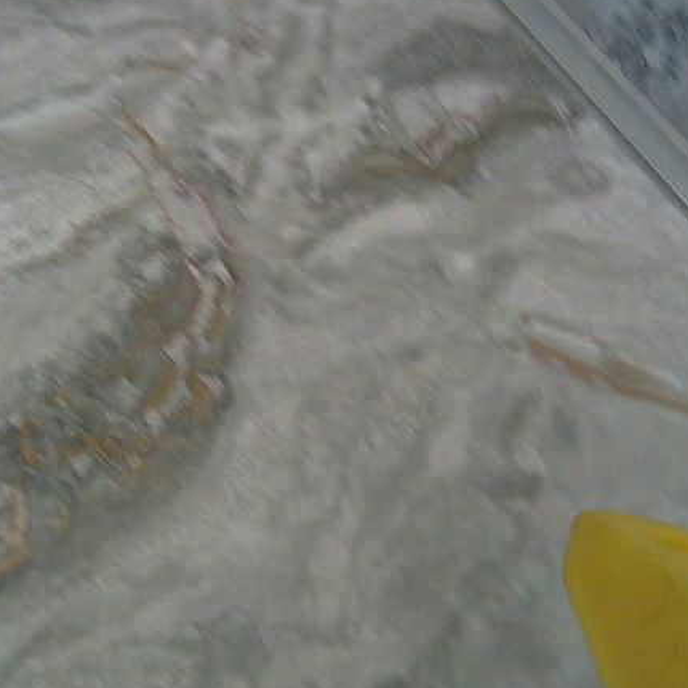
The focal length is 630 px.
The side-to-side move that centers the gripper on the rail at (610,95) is 14 cm to the right.
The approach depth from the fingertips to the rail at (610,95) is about 18 cm.
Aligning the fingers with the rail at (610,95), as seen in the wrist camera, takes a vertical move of 5 cm up.
